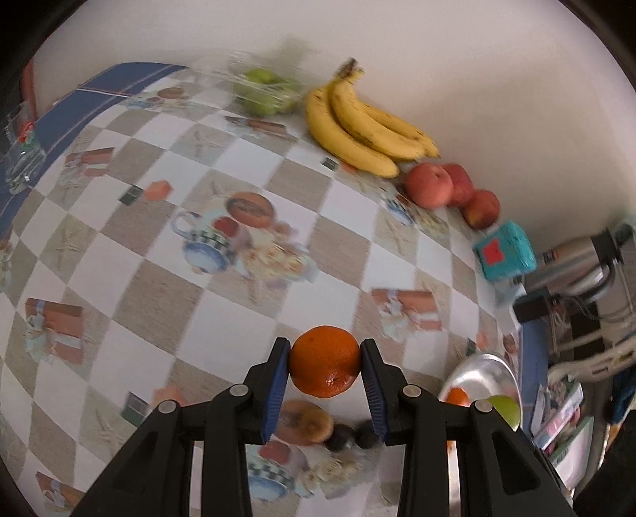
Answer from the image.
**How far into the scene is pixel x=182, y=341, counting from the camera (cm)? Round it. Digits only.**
17

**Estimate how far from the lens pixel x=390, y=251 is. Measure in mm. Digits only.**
278

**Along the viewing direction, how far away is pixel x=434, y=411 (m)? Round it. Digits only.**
0.07

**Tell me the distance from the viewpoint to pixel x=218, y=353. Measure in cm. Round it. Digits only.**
17

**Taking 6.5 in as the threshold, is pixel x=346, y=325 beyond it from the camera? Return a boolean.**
true

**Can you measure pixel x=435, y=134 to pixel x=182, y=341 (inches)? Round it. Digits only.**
19

